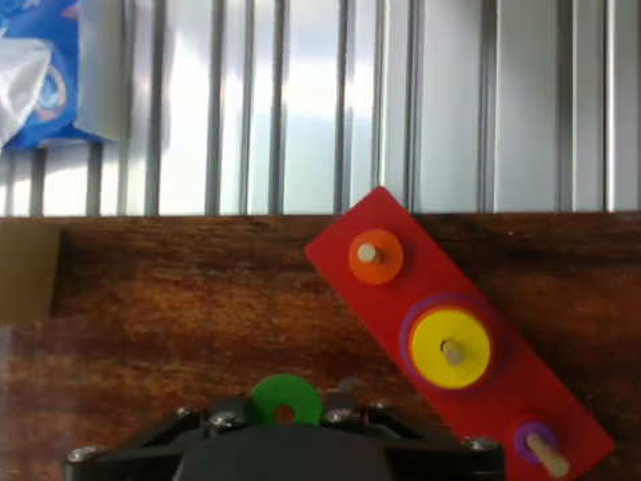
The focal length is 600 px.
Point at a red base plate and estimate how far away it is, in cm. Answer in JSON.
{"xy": [525, 392], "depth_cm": 29.7}
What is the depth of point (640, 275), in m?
0.303
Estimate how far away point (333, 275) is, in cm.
31.9
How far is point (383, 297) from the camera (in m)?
0.312
